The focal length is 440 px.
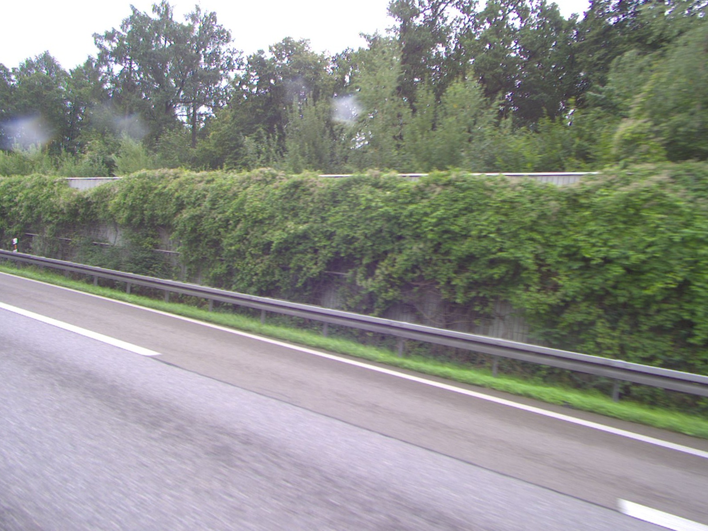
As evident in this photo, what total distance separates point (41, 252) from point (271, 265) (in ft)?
46.2

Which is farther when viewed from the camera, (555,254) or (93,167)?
(93,167)

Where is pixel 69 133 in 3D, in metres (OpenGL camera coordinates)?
(-39.04, 17.44, -58.83)

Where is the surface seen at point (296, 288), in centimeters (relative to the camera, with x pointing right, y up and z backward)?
(-176, -67, -1311)

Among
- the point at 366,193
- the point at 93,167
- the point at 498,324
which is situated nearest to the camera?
the point at 498,324

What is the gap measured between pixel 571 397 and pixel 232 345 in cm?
604

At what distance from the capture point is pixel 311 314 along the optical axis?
10384 millimetres

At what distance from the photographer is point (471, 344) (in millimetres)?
8558

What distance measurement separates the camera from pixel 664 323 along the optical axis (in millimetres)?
8458

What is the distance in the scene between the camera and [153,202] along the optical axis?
15913mm

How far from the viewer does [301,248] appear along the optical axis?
12.5 meters

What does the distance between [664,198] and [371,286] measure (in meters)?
6.30

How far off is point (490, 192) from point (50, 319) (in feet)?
31.5

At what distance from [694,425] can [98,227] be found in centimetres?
2073

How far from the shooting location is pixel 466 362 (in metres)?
10.6

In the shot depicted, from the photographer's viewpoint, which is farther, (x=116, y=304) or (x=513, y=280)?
(x=116, y=304)

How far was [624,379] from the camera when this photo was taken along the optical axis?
24.1 ft

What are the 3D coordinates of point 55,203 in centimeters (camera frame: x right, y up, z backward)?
(-1359, 270, -1941)

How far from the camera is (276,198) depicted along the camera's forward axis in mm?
12805

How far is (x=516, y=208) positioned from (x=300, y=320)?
665 cm

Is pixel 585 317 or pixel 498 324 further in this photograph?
pixel 498 324

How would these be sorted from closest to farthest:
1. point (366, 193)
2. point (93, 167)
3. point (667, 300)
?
point (667, 300), point (366, 193), point (93, 167)

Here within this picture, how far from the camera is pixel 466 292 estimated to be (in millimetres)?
10440
